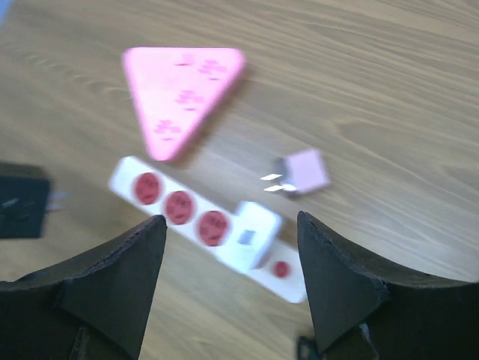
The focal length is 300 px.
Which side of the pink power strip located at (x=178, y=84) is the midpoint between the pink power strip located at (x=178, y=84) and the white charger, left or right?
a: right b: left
a
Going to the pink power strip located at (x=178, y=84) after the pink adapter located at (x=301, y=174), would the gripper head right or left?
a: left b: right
a
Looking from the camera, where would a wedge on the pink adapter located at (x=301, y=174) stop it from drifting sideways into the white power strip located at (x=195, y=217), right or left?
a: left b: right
a
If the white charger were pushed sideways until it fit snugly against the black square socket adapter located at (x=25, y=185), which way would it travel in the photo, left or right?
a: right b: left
b
